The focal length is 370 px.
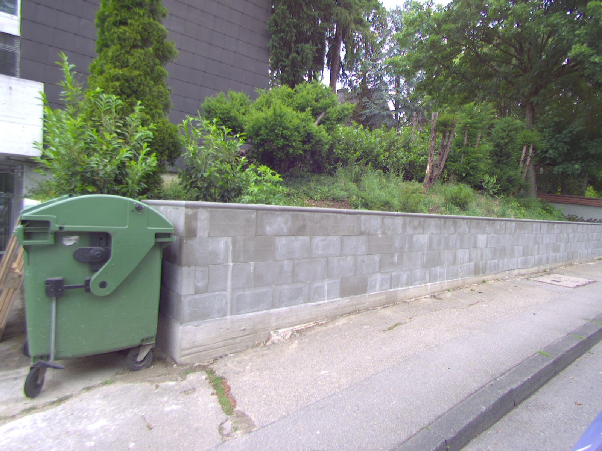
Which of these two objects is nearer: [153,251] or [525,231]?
[153,251]

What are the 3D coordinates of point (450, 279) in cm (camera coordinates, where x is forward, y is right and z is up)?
(619, 252, -88)

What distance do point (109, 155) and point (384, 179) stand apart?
6.39 metres

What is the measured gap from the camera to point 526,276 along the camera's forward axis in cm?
772

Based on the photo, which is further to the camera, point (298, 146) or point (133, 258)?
point (298, 146)

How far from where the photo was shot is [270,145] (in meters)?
6.43

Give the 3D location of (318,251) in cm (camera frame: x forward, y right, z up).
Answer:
(437, 22, -29)

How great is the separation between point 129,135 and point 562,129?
62.1ft

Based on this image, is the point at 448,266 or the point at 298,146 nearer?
the point at 448,266

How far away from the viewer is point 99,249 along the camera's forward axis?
9.43ft

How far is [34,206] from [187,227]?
110cm

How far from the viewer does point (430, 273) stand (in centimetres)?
580

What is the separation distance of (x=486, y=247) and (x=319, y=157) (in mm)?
3915

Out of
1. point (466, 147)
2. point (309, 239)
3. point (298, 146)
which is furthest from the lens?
point (466, 147)

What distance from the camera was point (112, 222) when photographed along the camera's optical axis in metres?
2.91

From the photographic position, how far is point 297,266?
13.6ft

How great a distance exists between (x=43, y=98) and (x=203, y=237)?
8.22 ft

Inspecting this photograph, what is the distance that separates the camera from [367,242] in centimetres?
486

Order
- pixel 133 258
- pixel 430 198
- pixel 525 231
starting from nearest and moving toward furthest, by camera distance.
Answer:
pixel 133 258
pixel 525 231
pixel 430 198

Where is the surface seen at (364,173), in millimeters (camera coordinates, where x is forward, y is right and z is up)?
(9867, 1704, 1334)

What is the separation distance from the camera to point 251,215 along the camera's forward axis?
3.75 m

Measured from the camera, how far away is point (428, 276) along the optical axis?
5.77 metres

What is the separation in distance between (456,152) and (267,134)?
806cm
